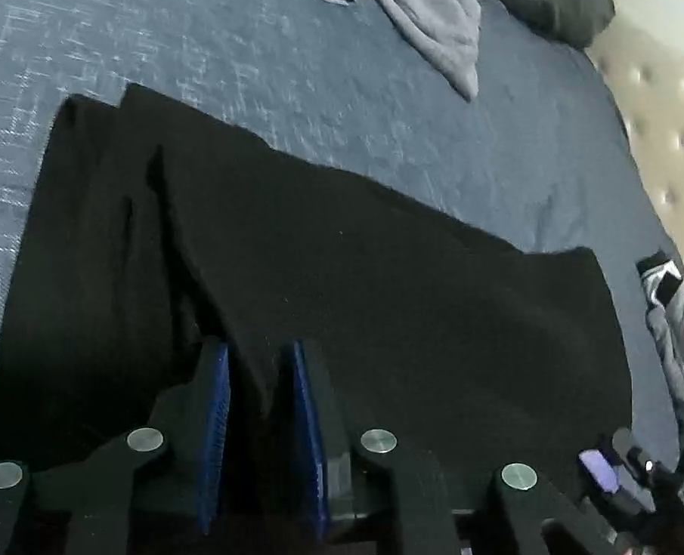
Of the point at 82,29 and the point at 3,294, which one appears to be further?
the point at 82,29

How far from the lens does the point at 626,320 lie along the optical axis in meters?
0.56

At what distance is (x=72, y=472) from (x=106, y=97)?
18.8cm

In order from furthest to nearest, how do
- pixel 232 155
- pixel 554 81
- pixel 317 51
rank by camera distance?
1. pixel 554 81
2. pixel 317 51
3. pixel 232 155

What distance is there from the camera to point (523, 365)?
0.808 feet

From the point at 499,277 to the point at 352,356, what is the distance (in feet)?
0.42

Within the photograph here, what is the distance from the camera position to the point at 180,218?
5.98 inches

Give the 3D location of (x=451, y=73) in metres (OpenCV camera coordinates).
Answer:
(0.123, -0.211, 0.453)

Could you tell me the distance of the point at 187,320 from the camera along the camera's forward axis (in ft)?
0.48

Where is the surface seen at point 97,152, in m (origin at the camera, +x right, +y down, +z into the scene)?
(-0.091, -0.046, 0.153)

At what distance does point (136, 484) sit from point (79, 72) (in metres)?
0.20

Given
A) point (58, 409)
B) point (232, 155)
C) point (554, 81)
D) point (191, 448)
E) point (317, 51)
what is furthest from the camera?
point (554, 81)

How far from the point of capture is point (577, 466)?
0.26m

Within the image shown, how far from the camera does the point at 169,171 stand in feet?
0.51

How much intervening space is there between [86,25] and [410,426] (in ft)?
0.84

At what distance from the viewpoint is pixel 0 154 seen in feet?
0.48

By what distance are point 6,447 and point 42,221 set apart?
8.4cm

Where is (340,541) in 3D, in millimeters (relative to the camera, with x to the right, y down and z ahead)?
(1, 44, 69)

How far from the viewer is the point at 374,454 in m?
0.08

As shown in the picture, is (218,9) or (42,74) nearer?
(42,74)

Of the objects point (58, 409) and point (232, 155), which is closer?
point (58, 409)

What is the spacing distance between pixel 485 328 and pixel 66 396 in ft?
0.64

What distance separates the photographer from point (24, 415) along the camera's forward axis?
122 mm
